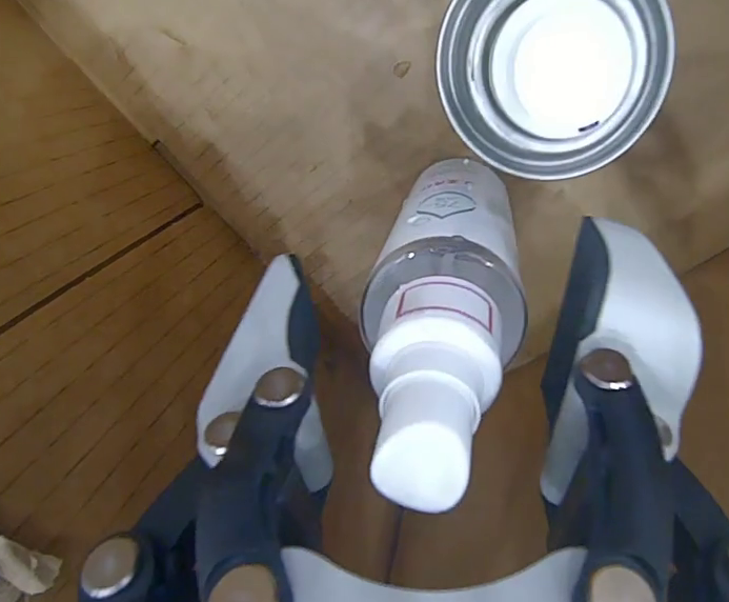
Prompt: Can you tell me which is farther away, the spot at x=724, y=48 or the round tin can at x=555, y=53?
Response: The spot at x=724, y=48

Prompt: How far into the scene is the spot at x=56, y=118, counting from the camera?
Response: 190 millimeters

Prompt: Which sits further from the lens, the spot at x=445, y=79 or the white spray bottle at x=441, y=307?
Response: The spot at x=445, y=79

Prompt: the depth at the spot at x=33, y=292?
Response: 160 millimeters

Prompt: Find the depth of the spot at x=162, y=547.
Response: 83 millimeters

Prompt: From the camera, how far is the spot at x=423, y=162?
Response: 194 millimeters

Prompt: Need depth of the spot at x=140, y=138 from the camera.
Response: 215 millimeters

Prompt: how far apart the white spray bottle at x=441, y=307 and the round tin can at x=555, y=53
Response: 75 millimeters

